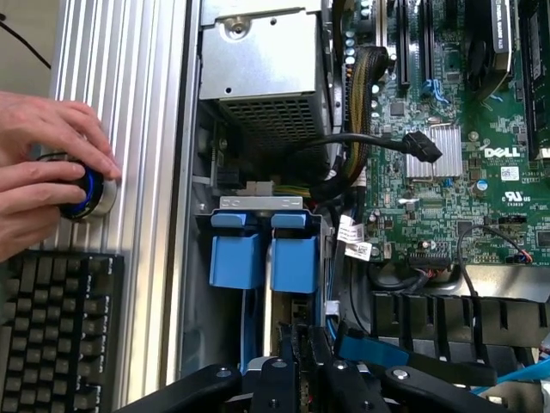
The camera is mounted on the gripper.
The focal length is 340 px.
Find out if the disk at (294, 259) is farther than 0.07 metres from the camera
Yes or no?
yes
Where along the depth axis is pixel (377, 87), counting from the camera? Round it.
31 centimetres
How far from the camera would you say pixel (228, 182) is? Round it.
20 centimetres
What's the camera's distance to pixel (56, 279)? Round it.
34 centimetres
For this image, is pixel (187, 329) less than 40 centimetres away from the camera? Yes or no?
yes
